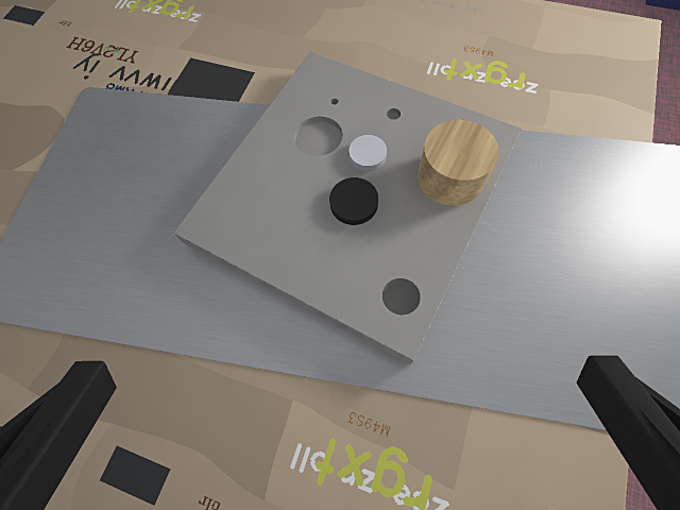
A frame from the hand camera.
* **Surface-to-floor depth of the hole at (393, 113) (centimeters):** 0.5 cm
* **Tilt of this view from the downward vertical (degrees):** 22°
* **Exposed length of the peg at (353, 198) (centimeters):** 0.8 cm
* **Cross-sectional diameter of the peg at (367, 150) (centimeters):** 3.0 cm
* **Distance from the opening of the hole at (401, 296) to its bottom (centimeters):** 1.3 cm
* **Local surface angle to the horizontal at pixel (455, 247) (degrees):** 0°
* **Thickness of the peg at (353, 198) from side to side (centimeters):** 3.7 cm
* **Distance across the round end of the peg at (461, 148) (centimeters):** 5.1 cm
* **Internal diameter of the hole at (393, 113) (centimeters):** 1.2 cm
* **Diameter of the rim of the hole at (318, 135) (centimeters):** 4.0 cm
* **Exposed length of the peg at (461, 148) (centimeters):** 3.5 cm
